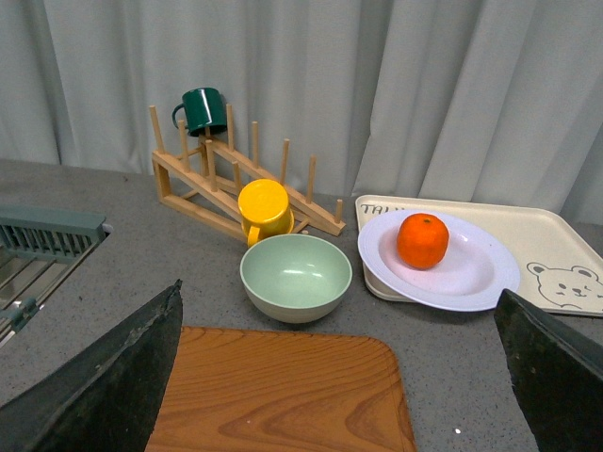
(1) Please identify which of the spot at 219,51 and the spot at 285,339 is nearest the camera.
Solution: spot at 285,339
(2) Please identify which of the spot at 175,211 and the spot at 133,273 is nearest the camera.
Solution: spot at 133,273
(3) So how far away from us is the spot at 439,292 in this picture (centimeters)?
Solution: 52.4
